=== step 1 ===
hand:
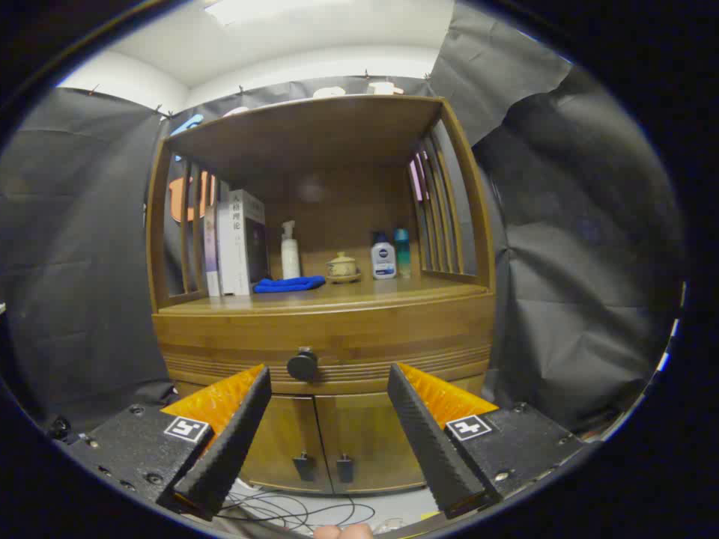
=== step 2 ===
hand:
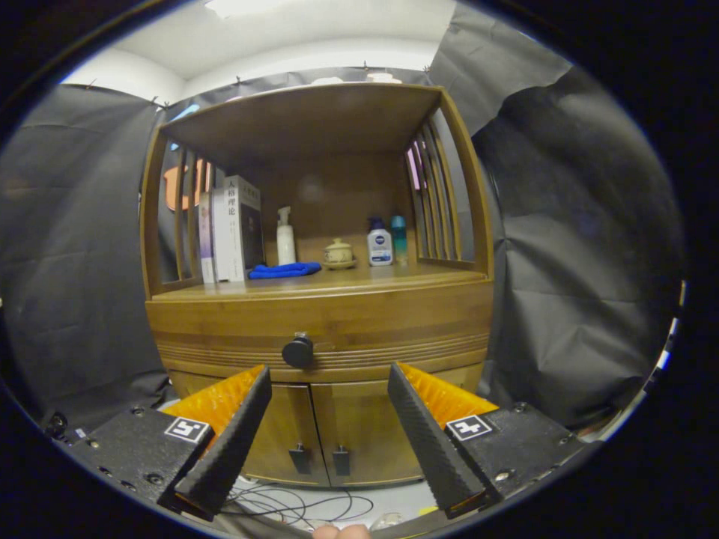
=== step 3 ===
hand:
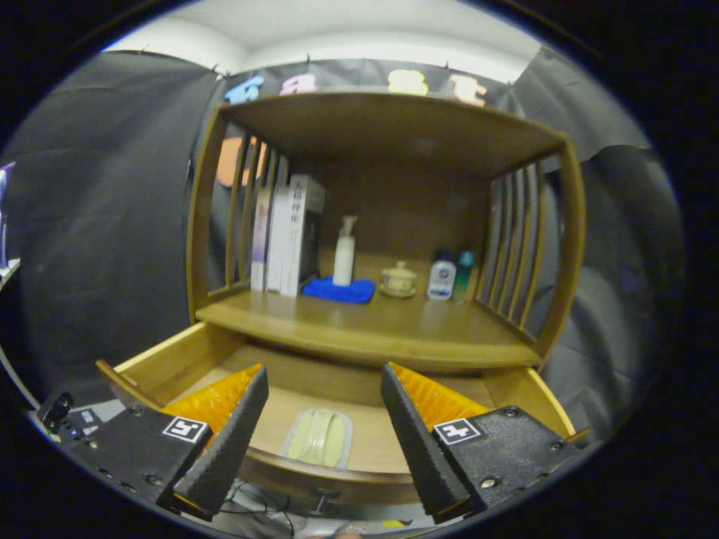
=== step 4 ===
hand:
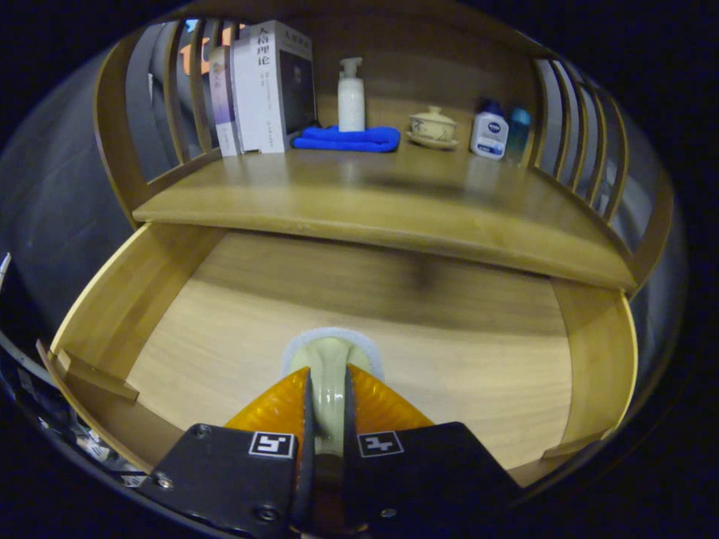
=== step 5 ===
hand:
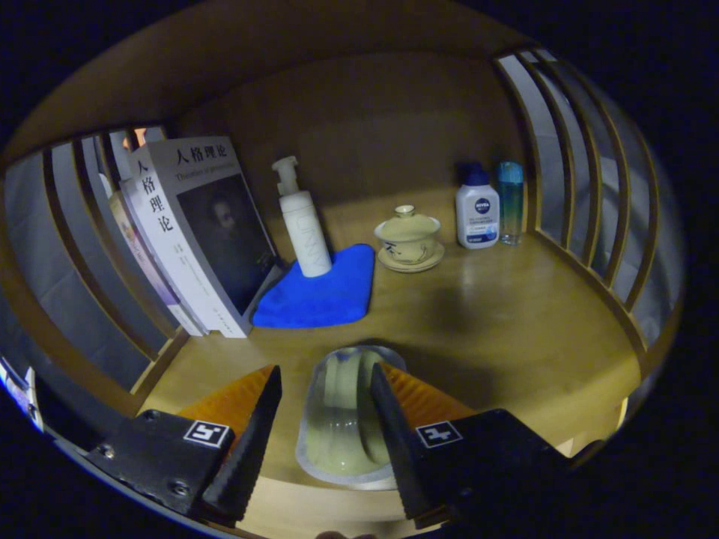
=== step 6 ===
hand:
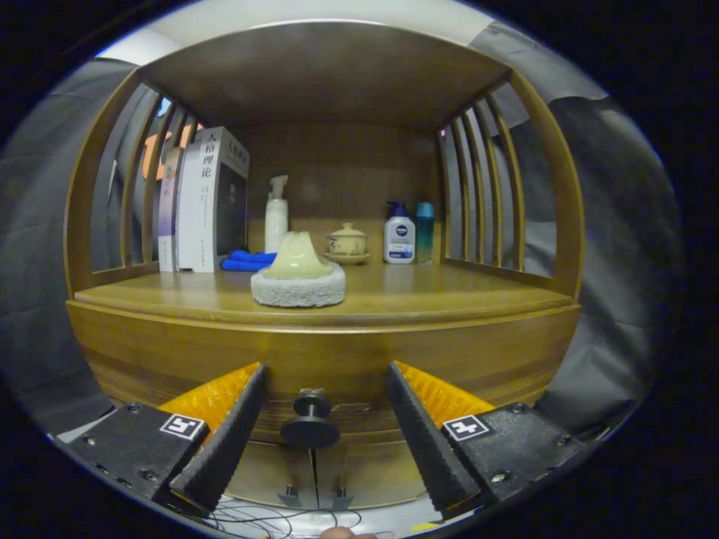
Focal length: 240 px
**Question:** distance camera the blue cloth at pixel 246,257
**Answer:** 13 inches

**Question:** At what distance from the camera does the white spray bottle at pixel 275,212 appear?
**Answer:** 16 inches

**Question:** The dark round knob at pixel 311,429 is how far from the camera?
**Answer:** 4 inches

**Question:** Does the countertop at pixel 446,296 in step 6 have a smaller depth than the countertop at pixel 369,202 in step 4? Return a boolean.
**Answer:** false

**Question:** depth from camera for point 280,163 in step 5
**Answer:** 11 inches

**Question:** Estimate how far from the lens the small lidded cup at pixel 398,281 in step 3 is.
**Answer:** 21 inches

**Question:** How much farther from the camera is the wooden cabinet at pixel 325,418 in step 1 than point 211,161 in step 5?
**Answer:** 3 inches

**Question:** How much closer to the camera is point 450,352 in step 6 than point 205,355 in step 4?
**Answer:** 1 inch

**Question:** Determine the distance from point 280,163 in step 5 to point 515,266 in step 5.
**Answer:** 13 inches

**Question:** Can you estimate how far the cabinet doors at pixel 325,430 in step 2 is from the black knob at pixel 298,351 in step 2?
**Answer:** 8 inches

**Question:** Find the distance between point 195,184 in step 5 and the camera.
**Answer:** 8 inches

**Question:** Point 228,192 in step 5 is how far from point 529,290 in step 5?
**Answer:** 15 inches

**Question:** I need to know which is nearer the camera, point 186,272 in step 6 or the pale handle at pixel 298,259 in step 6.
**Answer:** the pale handle at pixel 298,259 in step 6

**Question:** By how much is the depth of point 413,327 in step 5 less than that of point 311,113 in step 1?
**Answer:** 5 inches

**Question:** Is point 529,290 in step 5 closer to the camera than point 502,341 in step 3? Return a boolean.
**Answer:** true

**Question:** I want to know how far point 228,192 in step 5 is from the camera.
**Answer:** 10 inches

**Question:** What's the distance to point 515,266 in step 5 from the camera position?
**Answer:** 10 inches

